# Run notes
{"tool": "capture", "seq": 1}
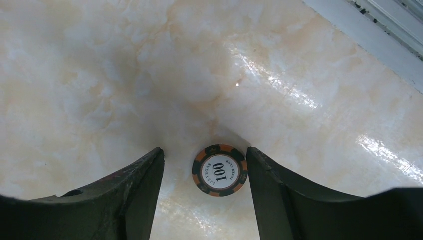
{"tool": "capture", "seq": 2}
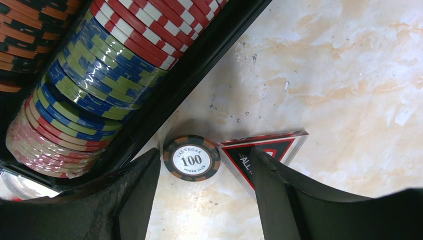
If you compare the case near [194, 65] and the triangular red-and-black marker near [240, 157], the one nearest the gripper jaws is the triangular red-and-black marker.
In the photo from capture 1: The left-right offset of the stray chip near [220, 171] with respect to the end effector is 1 cm right.
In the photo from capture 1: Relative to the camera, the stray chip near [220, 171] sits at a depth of 15 cm.
